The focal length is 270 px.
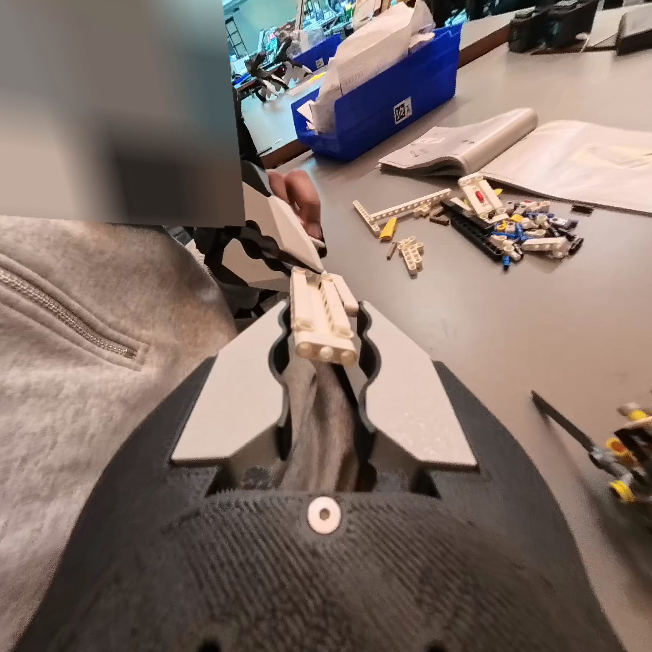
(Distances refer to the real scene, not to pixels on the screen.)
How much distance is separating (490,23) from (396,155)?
25.87 inches

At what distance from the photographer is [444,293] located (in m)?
0.253

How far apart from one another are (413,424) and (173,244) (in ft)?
0.848

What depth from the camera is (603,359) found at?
17.3cm

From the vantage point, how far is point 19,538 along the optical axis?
10.3 cm

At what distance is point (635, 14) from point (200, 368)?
2.650 feet

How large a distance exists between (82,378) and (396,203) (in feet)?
1.257

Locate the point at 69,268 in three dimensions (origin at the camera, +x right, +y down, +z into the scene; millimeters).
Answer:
(-147, -33, 157)

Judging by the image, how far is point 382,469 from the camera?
75 mm

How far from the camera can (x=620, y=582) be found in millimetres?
118

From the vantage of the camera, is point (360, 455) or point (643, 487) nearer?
point (643, 487)

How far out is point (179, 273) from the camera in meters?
0.241

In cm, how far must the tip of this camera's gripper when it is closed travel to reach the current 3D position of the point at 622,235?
25.9

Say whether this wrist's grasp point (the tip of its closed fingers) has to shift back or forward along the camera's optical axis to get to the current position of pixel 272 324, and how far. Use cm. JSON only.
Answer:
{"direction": "back", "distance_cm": 4.2}

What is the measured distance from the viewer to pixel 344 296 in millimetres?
140

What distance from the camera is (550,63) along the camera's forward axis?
1.595 ft

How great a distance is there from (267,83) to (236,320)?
5.463ft

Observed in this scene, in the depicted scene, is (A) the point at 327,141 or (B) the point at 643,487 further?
(A) the point at 327,141

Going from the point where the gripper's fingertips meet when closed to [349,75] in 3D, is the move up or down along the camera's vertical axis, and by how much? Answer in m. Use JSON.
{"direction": "up", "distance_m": 0.400}

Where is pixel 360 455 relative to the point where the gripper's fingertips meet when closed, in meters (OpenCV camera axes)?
(0.025, 0.111, 0.051)

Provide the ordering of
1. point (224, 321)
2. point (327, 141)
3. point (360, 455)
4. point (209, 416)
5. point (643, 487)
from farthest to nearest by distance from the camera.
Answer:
point (327, 141), point (224, 321), point (360, 455), point (643, 487), point (209, 416)

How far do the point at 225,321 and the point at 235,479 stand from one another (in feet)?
0.687

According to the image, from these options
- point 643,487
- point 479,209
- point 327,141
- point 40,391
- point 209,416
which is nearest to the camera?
point 209,416

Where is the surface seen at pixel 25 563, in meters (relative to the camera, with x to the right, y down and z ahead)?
(-0.112, 0.089, 0.102)

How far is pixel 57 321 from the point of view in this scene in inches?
5.54

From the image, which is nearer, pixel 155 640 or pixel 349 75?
pixel 155 640

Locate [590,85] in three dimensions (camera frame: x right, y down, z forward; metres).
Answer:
(0.376, -0.342, 0.390)
